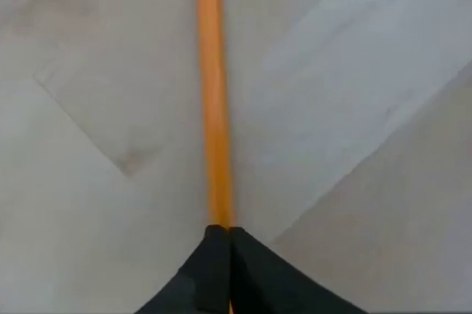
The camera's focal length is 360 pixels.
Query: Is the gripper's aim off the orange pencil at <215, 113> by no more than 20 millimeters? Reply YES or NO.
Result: NO
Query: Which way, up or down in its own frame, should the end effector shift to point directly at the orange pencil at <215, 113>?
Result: up
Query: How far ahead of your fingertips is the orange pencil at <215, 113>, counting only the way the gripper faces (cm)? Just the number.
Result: 1.2
